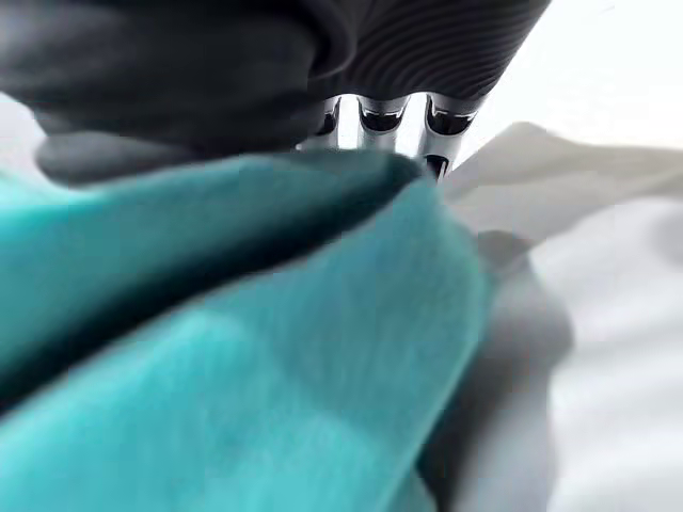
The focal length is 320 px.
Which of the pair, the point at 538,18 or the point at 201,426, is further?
the point at 538,18

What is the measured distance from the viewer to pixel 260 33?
1.88 inches

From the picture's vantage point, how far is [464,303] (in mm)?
86

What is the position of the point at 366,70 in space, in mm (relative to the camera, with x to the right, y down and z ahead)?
(10, -61, 99)

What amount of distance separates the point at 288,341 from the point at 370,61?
0.285 feet

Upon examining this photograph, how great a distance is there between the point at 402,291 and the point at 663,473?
0.170ft

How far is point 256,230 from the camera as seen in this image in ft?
0.207

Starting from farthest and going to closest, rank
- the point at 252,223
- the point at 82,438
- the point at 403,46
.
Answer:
the point at 403,46, the point at 252,223, the point at 82,438

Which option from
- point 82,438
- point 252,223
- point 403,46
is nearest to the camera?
point 82,438

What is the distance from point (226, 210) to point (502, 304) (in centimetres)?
7.7

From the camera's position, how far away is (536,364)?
0.077 meters

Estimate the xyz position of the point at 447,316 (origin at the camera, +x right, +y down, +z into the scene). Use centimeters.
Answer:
(2.8, 1.2, 7.9)

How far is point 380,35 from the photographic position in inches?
3.50

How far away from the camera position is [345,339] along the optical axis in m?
0.061

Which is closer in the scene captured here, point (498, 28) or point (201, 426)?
point (201, 426)

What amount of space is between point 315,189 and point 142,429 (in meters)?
0.050

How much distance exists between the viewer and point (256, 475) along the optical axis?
0.151ft

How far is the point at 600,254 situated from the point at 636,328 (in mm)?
22

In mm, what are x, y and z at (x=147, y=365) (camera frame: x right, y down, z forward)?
(-27, 14, 47)

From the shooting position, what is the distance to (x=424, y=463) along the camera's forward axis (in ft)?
0.211

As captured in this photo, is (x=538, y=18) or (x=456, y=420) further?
(x=538, y=18)

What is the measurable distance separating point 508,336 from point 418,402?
3.5cm

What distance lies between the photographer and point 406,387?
6.6cm
